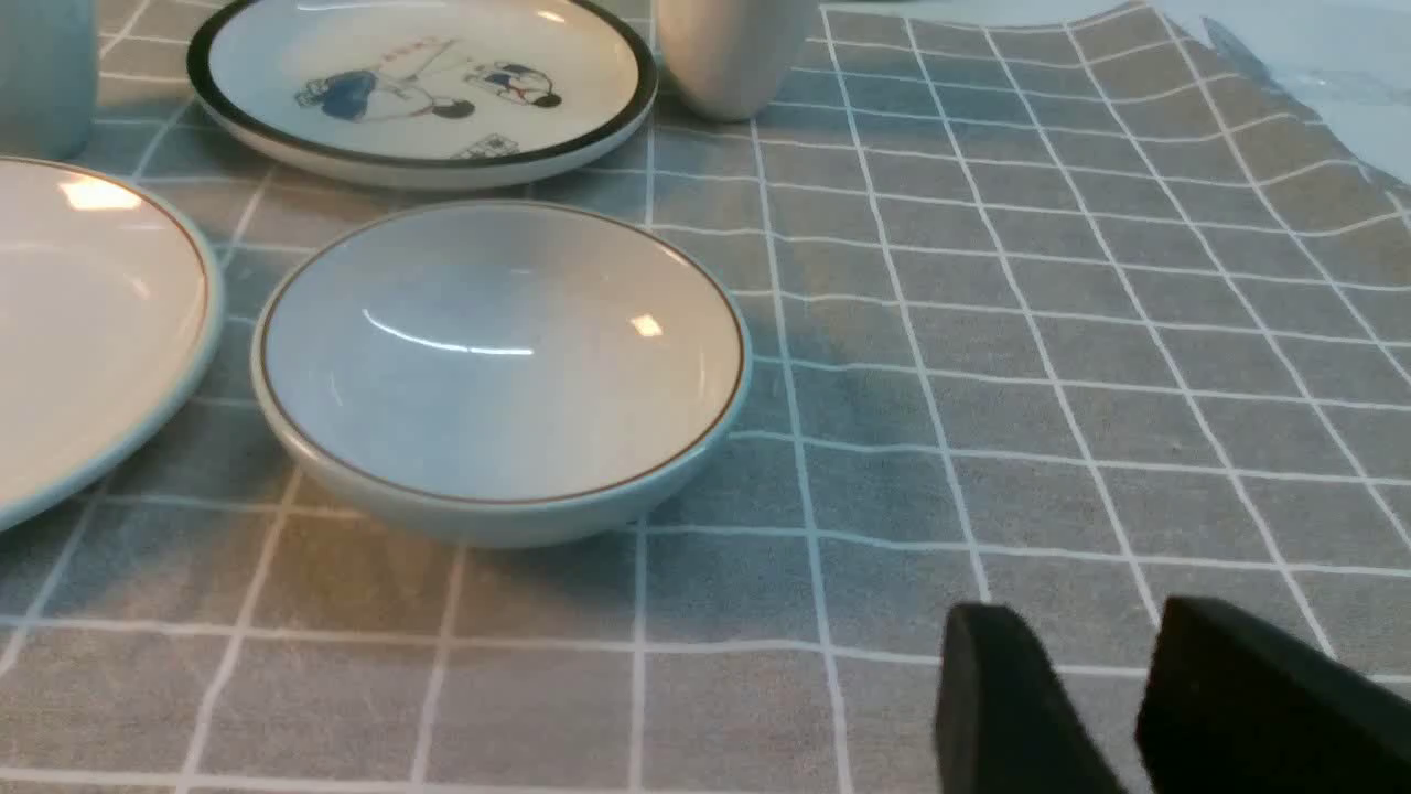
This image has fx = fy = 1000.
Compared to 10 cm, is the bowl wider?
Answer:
Yes.
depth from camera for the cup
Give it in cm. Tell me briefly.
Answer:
Roughly 36.0 cm from the viewpoint.
